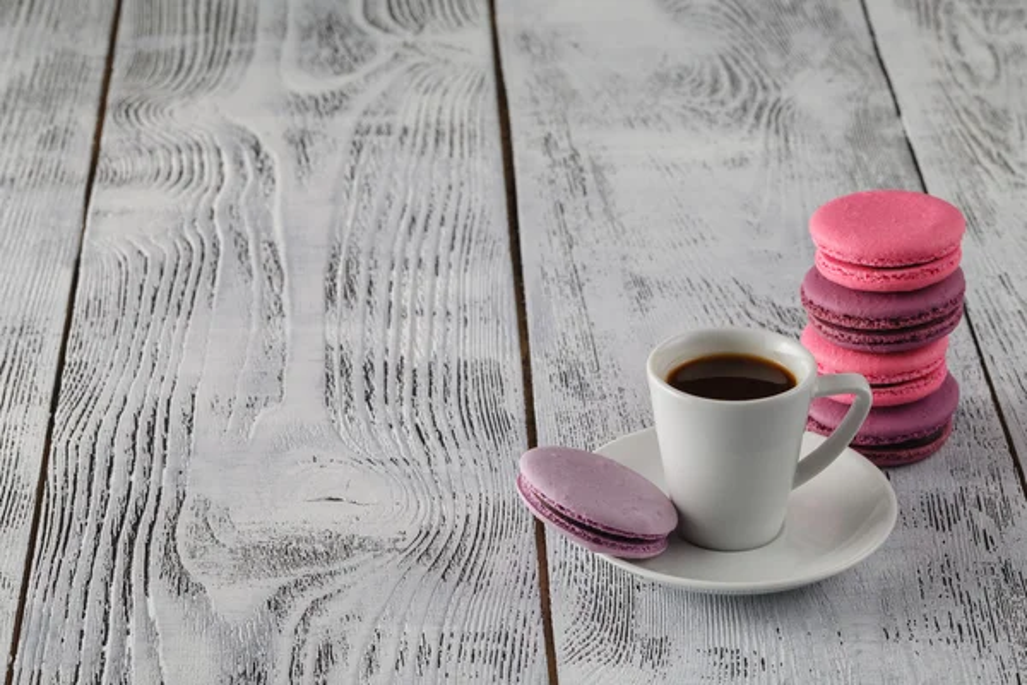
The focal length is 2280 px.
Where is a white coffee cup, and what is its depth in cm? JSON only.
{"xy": [742, 439], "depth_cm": 78.1}
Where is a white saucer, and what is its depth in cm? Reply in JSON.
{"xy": [803, 542], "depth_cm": 81.4}
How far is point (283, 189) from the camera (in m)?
1.098
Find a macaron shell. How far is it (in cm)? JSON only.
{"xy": [880, 303], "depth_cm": 84.4}
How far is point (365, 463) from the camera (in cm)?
89.4
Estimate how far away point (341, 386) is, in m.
0.943
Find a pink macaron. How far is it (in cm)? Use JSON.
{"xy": [887, 240], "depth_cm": 83.6}
